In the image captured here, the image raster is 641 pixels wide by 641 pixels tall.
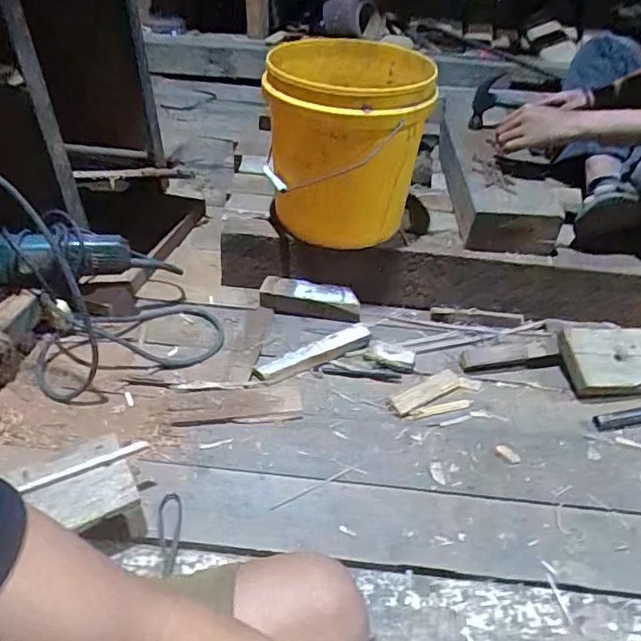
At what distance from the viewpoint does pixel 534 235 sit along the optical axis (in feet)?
2.922

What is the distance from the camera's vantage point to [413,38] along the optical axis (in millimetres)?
1868

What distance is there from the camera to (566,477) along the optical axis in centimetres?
72.4

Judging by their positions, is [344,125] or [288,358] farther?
[288,358]

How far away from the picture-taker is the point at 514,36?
1.926 metres

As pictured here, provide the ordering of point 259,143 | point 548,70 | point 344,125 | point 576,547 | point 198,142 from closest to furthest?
point 576,547 < point 344,125 < point 259,143 < point 198,142 < point 548,70

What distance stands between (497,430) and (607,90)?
2.435ft

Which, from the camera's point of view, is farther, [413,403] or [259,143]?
[259,143]

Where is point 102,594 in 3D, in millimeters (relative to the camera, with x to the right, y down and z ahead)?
(-105, 133, 260)

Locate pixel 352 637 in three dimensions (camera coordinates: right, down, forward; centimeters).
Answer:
(2.4, 23.7, 40.2)

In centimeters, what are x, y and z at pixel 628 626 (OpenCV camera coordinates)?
(33.7, 33.4, 58.8)

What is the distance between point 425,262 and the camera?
92.7 centimetres

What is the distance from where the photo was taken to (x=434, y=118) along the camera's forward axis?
1.282 m

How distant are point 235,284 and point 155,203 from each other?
1.180 ft

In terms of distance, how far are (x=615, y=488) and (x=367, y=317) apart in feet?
1.462

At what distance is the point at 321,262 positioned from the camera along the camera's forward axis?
37.95 inches

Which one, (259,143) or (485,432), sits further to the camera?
(259,143)

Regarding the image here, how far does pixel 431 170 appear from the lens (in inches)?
42.14

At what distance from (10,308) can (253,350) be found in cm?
37.2

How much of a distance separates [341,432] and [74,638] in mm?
538

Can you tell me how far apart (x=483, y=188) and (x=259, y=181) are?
0.430m

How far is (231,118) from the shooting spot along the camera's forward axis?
1.668 meters

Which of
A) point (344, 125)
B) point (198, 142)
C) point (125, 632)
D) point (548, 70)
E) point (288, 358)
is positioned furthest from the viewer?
point (548, 70)
